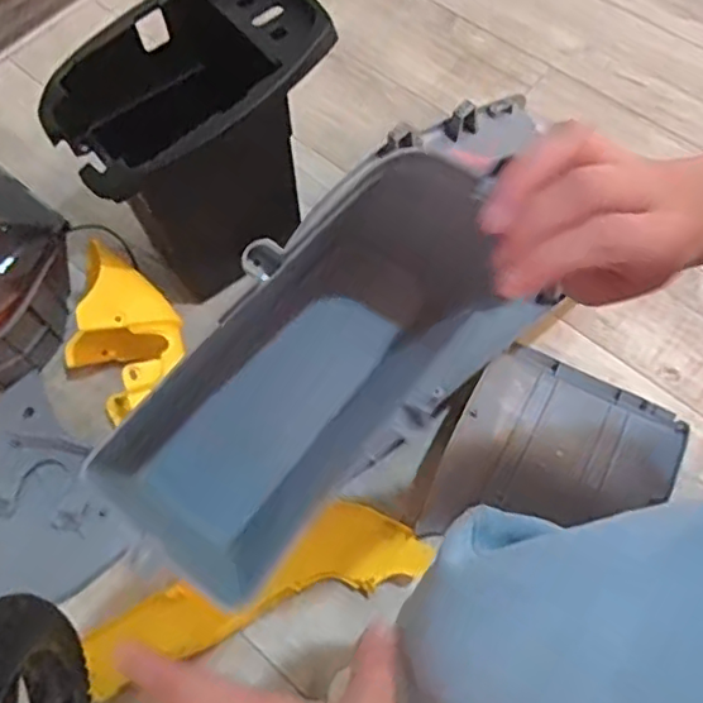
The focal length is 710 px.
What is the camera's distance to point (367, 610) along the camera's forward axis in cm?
83.5

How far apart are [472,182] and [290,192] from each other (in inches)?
28.26

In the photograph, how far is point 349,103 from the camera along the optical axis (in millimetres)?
1205

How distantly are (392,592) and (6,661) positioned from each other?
16.70 inches

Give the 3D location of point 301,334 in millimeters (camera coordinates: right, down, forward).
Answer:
(-32, -11, 462)

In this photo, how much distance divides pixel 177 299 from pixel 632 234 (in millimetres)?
870

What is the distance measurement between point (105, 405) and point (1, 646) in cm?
42.9

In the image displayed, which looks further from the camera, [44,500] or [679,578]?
[44,500]

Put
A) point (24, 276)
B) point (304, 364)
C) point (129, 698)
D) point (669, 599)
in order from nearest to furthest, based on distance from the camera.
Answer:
1. point (669, 599)
2. point (304, 364)
3. point (129, 698)
4. point (24, 276)

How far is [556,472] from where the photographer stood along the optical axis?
0.852 m

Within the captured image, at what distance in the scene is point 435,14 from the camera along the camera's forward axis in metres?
1.289

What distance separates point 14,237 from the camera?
3.072ft

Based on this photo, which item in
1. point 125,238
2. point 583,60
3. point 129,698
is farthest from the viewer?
point 583,60

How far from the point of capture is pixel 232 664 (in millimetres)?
828

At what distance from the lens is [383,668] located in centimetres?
34.3

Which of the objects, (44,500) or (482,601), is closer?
(482,601)

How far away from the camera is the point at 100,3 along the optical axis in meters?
1.321

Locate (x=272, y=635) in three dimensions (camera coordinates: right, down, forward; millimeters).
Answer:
(-93, 334, 836)

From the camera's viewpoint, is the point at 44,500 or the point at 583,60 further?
the point at 583,60

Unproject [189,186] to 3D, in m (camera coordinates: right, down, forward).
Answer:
(-0.222, -0.225, 0.971)

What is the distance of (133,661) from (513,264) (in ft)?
0.831

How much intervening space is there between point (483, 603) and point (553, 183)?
20.5 centimetres

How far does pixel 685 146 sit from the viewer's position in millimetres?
1146
